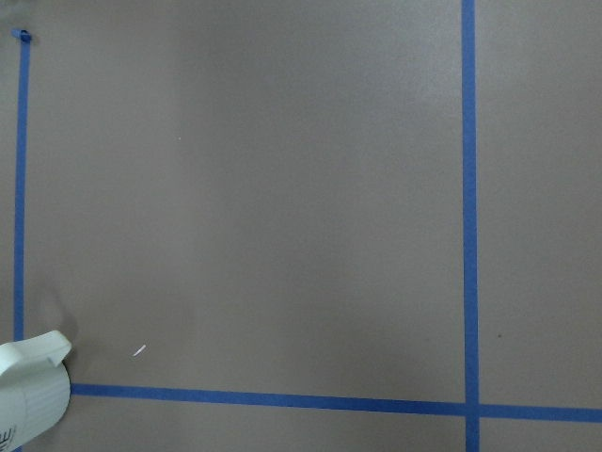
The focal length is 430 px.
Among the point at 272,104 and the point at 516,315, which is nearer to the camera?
the point at 516,315

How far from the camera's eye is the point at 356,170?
35.8cm

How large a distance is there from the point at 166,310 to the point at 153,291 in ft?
0.067

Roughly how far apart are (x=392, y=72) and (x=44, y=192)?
1.081ft

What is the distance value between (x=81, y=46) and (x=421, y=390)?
42.5 cm

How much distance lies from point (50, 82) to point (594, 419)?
0.539m

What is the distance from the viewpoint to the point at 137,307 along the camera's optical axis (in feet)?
1.247

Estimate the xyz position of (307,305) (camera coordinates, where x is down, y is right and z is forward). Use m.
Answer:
(0.067, 0.005, 0.358)

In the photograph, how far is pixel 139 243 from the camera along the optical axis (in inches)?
15.08

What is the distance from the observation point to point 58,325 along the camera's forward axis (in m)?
0.391

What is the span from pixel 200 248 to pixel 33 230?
163 millimetres

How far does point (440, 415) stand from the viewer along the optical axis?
0.338 m

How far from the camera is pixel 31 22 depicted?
412 millimetres

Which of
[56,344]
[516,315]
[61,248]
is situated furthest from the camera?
[61,248]

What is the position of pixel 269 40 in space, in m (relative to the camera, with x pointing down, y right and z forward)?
(-0.159, -0.027, 0.375)

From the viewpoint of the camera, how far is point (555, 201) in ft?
1.093

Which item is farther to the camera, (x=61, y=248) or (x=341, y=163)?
(x=61, y=248)

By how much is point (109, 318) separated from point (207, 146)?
0.175 m

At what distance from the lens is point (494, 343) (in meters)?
0.335

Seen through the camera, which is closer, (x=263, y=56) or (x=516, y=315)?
(x=516, y=315)

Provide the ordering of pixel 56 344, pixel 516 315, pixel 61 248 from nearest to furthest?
pixel 516 315
pixel 56 344
pixel 61 248

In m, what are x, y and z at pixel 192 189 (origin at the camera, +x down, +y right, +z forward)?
(-0.030, -0.095, 0.378)

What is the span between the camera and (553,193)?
0.334 metres
